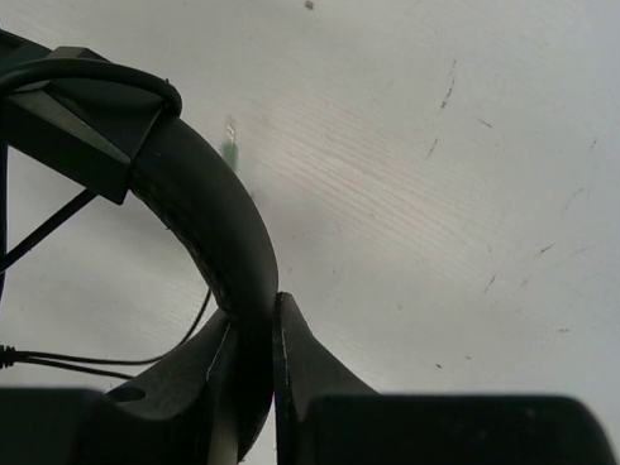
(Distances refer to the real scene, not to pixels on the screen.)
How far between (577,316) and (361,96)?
0.219m

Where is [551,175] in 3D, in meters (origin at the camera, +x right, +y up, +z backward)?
(0.167, 0.040, -0.352)

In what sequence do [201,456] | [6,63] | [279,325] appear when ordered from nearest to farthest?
[201,456]
[6,63]
[279,325]

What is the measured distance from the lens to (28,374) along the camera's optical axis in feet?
1.159

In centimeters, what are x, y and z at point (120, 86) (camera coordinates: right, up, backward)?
(-3.7, 2.8, -9.4)

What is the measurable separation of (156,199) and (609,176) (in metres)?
0.354

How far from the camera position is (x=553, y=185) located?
1.157 feet

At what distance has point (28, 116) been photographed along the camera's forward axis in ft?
0.269

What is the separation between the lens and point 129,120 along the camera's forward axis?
0.090 m

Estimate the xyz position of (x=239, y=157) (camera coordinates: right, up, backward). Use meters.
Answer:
(-0.049, 0.052, -0.346)

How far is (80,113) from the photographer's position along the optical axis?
3.37 inches

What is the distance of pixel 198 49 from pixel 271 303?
0.276 meters

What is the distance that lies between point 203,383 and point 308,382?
0.018 m

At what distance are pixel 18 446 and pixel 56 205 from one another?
356 millimetres

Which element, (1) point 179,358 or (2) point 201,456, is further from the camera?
(1) point 179,358

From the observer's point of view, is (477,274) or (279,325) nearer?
(279,325)

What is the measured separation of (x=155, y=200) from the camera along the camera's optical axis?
91mm

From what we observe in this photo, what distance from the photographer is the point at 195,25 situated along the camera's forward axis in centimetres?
33.7

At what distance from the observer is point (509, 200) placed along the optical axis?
353mm

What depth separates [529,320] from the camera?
14.18 inches

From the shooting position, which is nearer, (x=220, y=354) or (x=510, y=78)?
(x=220, y=354)

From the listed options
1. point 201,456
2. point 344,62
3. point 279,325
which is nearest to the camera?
point 201,456

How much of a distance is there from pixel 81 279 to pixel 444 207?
0.265 meters
